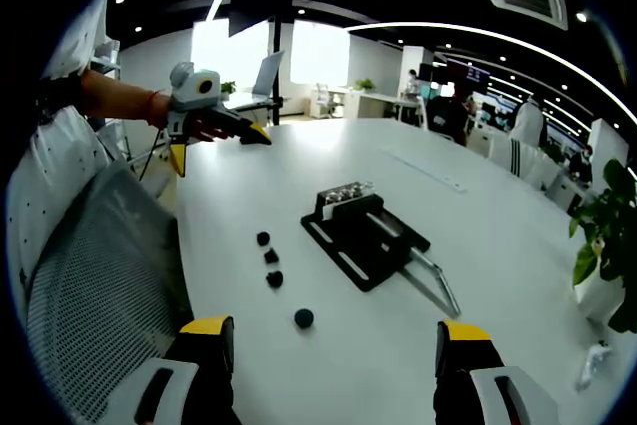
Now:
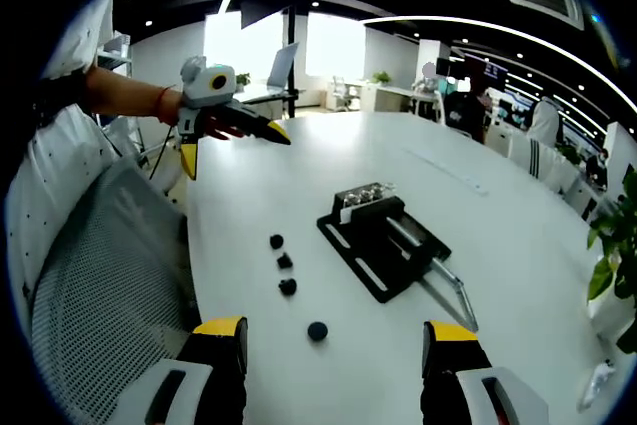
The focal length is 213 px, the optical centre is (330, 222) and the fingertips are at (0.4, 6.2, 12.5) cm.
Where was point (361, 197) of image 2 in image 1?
[342, 195]
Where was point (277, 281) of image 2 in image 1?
[264, 274]
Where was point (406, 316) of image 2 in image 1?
[388, 303]
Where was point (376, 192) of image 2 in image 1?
[356, 190]
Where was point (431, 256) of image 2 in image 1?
[409, 246]
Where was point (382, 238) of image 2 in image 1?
[363, 232]
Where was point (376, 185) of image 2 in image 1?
[356, 184]
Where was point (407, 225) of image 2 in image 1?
[386, 220]
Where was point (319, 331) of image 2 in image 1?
[305, 317]
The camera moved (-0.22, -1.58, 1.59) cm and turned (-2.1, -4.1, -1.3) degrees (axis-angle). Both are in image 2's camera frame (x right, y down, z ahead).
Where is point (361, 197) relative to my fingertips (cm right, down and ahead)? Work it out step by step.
Match in image 1: (342, 195)
Lens distortion: small
Without the rotation = (342, 195) rotated by (2.1, 4.1, 1.3) degrees = (358, 187)
Parallax in y = 187 − 197 = -10 px
Pixels from centre = 187 − 222 = -35 px
Depth = (focal length × move down − pixels from centre × move ahead) / parallax = (213 × (-1.58) − (-35) × 1.59) / (-10) = (-336.54 − (-55.65)) / (-10) = -280.89 / (-10) = 28.1 cm
Right of the camera = (x − centre x) × depth / focal length = (361 − 330) × 28.1 / 213 = 4.1 cm
Down from the camera = (y − centre y) × depth / focal length = (197 − 222) × 28.1 / 213 = -3.3 cm
From the fingertips = (right, down, depth) − fingertips = (4.1, -3.3, 28.1) − (0.4, 6.2, 12.5) = (3.7, -9.5, 15.6) cm
Between the fingers? no
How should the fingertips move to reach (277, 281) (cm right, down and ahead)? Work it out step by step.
Match in image 1: (264, 274)
Lens distortion: small
Without the rotation = (264, 274) rotated by (2.1, 4.1, 1.3) degrees = (280, 264)
Parallax in y = 264 − 281 = -17 px
Pixels from centre = 264 − 222 = 42 px
Depth = (focal length × move down − pixels from centre × move ahead) / parallax = (213 × (-1.58) − 42 × 1.59) / (-17) = (-336.54 − 66.78) / (-17) = -403.32 / (-17) = 23.7 cm
Right of the camera ≈ -6.2 cm
Down from the camera ≈ 6.9 cm
From the fingertips = (right, down, depth) − fingertips = (-6.2, 6.9, 23.7) − (0.4, 6.2, 12.5) = (-6.6, 0.7, 11.2) cm
Between the fingers? no
